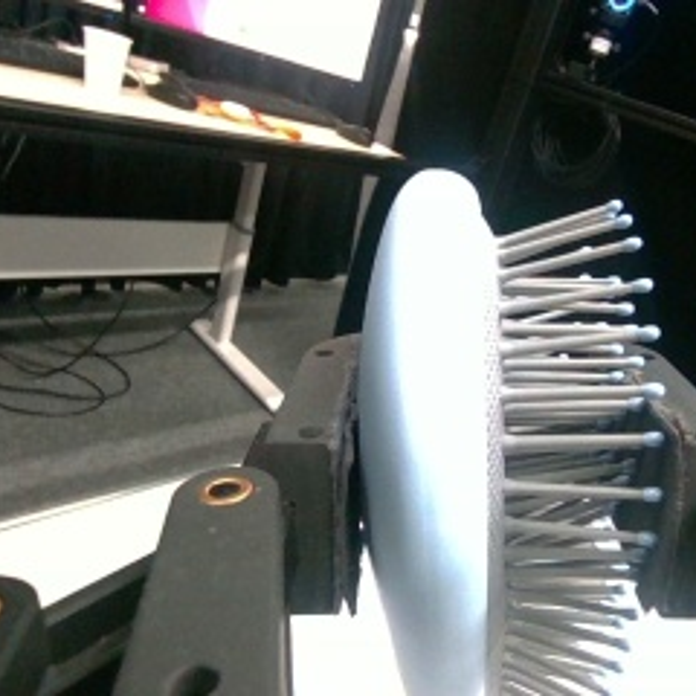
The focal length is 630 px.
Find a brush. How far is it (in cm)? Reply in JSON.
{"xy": [532, 424], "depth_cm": 9.3}
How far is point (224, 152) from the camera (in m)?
1.036
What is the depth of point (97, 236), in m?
1.489
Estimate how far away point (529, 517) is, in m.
0.088
